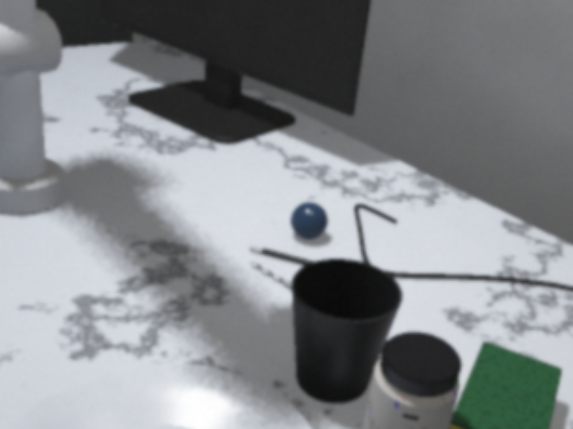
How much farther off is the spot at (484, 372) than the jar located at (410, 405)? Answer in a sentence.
In this image, the spot at (484, 372) is behind the jar located at (410, 405) by roughly 3.8 inches.
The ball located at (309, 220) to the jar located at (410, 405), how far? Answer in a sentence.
The ball located at (309, 220) and the jar located at (410, 405) are 13.3 inches apart.
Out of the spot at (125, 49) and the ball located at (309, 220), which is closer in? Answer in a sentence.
From the camera's viewpoint, the closer of the spot at (125, 49) and the ball located at (309, 220) is the ball located at (309, 220).
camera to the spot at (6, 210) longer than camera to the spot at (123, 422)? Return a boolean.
true
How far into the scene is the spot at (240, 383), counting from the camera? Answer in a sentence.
From the lens, the spot at (240, 383) is about 21.7 inches away.
